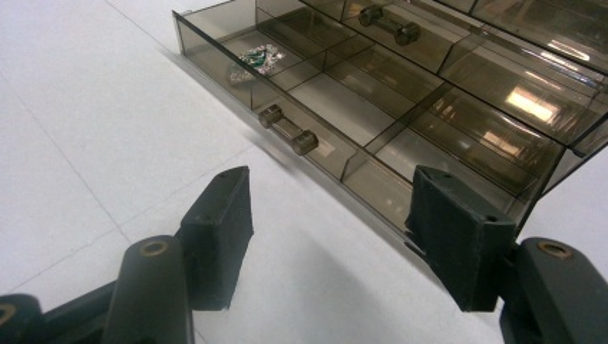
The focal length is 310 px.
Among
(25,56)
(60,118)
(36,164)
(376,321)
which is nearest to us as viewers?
(376,321)

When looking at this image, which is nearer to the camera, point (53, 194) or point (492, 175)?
point (53, 194)

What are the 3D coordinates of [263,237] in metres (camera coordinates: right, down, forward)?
(-0.018, 0.030, 0.141)

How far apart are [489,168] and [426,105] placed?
0.169 ft

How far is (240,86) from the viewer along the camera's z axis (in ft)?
0.60

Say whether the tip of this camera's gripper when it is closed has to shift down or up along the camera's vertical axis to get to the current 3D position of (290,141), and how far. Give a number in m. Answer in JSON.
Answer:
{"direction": "up", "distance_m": 0.022}

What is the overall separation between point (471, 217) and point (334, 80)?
0.17 metres

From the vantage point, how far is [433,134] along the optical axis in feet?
0.63

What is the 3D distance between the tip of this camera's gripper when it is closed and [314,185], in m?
0.05

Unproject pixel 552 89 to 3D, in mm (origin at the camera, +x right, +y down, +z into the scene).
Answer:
(114, -37, 141)

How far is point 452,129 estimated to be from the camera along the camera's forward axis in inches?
7.26

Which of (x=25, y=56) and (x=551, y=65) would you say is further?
(x=25, y=56)

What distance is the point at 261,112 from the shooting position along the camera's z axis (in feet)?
0.54

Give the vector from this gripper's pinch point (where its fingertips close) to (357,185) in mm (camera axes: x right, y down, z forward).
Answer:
(18, 0, 41)

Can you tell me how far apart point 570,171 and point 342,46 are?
0.472 feet

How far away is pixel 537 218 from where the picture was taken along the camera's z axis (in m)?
0.17

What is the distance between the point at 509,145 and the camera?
16.7cm

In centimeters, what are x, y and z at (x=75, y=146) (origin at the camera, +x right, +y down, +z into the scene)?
(-11.7, -1.3, 15.9)

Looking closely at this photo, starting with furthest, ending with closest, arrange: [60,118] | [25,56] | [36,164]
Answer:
[25,56], [60,118], [36,164]

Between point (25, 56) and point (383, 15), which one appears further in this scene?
point (25, 56)

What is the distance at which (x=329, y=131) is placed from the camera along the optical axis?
14.7 centimetres

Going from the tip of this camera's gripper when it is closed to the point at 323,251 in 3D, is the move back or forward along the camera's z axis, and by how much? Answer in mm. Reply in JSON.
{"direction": "forward", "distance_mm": 28}

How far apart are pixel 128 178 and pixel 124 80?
8.0cm

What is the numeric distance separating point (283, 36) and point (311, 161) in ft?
0.41

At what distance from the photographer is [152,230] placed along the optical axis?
0.14 m

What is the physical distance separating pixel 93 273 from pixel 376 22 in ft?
0.60

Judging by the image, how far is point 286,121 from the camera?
0.536 ft
